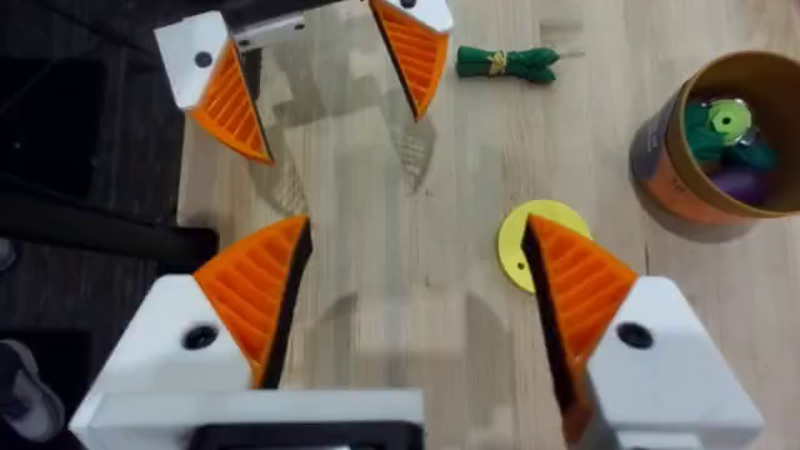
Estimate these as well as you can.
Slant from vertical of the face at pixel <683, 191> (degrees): 7 deg
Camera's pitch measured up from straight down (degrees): 11 deg
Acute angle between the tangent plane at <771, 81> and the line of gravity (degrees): 6 deg
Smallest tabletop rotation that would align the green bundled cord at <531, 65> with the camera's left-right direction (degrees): 5 deg
